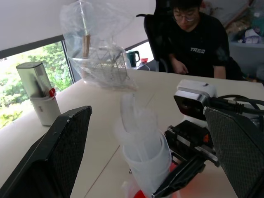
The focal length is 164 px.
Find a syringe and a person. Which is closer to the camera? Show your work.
Syringe: pixel (145, 152), depth ~ 15.9 cm
Person: pixel (194, 37), depth ~ 99.1 cm
Depths: 15.9 < 99.1
Closer to the camera: syringe
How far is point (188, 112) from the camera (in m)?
0.22
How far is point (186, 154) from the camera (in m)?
0.22
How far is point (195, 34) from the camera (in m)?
0.98
